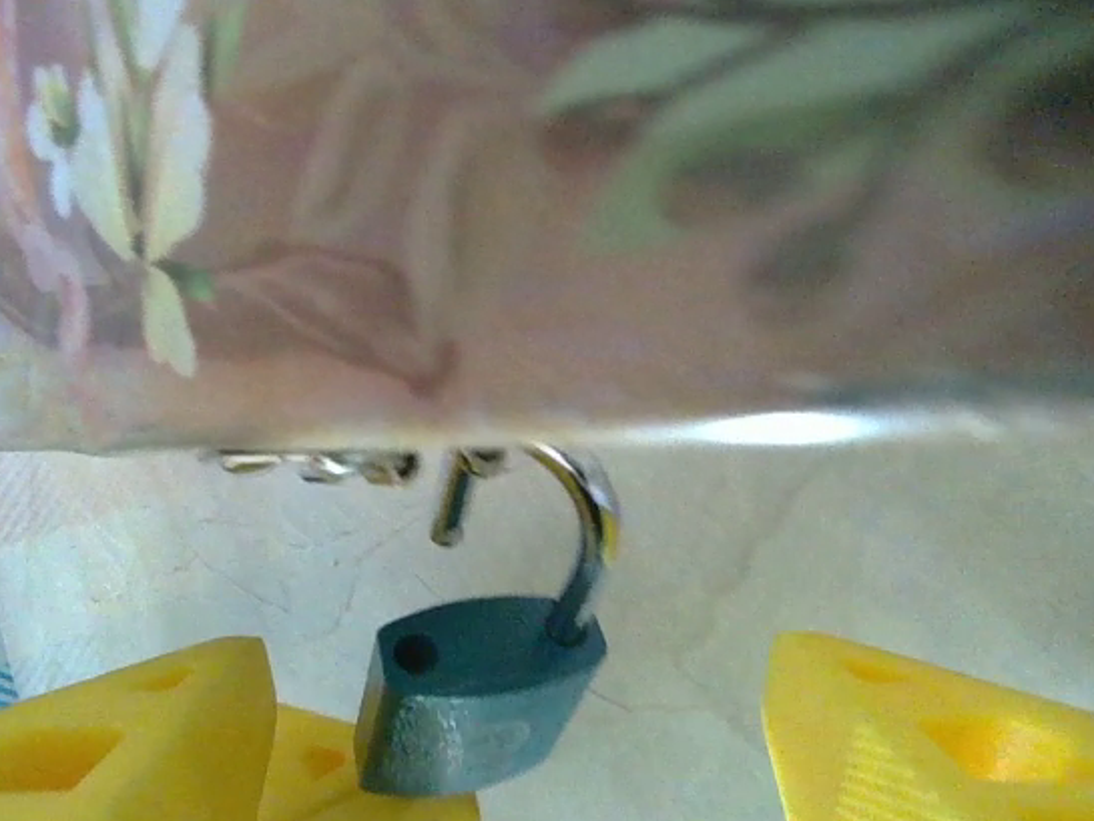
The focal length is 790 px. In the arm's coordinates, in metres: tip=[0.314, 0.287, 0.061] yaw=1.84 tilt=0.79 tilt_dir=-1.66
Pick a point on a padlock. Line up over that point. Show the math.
Padlock: at (428, 723)
Where the gripper would land: (724, 544)
Gap right in the picture: about -0.002 m
Gap up in the picture: about -0.001 m
Picture right, in the arm's axes = (cos(yaw), sin(yaw)) = (cos(1.84), sin(1.84)) = (-0.266, 0.964)
Picture up, in the arm's axes = (-sin(yaw), cos(yaw)) = (-0.964, -0.266)
Move = gap right * picture right + gap up * picture up = -0.002 * (-0.266, 0.964) + (-0.001) * (-0.964, -0.266) = (0.001, -0.002) m
New position = tip + move = (0.314, 0.287) + (0.001, -0.002) = (0.315, 0.285) m
Distance to move = sqrt(0.001^2 + (-0.002)^2) = 0.002 m
Lined up to begin with (within 0.02 m)? 0.002 < 0.02, so yes
